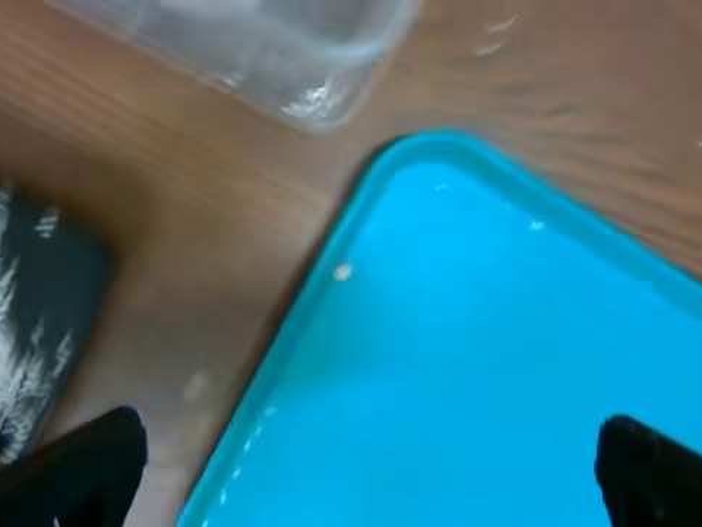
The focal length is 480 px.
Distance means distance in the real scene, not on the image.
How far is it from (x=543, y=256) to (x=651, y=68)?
14.2cm

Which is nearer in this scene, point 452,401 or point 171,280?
point 171,280

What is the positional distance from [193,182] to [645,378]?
0.306 meters

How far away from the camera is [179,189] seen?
25.3cm

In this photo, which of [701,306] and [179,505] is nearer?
[179,505]

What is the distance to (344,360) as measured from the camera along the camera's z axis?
0.270 m

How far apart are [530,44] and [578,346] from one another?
188mm

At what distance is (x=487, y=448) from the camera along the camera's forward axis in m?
0.288

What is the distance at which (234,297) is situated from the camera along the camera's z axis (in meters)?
0.261

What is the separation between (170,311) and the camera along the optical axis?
0.257 meters

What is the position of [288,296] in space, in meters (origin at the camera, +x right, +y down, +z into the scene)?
(-0.034, 0.018, 0.266)

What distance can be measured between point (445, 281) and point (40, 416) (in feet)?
0.738

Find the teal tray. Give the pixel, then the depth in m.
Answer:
(518, 322), 0.286 m

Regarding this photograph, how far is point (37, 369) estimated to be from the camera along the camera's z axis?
24.4 cm

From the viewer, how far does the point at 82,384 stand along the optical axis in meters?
0.252

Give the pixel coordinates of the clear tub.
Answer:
(255,43)

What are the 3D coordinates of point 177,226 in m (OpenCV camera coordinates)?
(-0.091, -0.020, 0.254)

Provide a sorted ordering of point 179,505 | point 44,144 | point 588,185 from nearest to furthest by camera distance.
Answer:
point 44,144 < point 179,505 < point 588,185

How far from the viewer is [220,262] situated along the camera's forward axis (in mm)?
259
